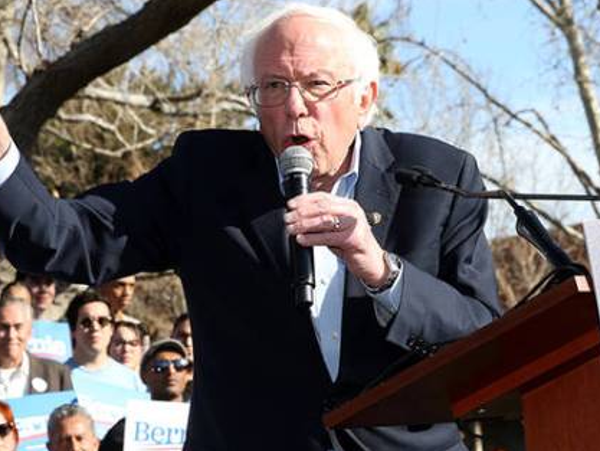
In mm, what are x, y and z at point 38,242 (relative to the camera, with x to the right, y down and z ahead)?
(-498, 33, 3096)

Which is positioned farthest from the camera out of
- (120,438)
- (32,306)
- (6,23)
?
(6,23)

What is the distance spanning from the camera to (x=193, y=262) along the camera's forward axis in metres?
3.32

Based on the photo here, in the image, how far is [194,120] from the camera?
2098 centimetres

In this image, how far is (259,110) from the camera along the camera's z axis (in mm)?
3352

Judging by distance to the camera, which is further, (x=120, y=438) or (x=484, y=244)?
(x=120, y=438)

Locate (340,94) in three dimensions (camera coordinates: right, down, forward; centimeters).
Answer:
(8, -26, 328)

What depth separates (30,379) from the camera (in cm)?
880

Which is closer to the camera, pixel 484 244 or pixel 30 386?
pixel 484 244

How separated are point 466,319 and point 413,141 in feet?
1.57

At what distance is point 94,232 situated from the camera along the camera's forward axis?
128 inches

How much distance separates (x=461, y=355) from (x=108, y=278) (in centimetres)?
82

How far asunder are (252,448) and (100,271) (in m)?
0.48

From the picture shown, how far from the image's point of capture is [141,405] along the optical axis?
8015mm

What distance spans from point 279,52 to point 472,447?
1574cm

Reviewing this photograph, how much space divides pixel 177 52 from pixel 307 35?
1734 centimetres

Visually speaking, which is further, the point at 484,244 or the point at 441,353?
the point at 484,244

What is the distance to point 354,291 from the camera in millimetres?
3204

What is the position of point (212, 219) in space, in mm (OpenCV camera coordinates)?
(-179, -12, 3322)

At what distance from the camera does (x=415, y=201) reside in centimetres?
331

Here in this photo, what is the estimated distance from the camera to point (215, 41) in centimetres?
2003

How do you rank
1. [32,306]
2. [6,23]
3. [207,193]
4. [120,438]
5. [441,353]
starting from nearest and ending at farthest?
[441,353], [207,193], [120,438], [32,306], [6,23]

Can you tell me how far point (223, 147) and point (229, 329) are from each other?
1.40ft
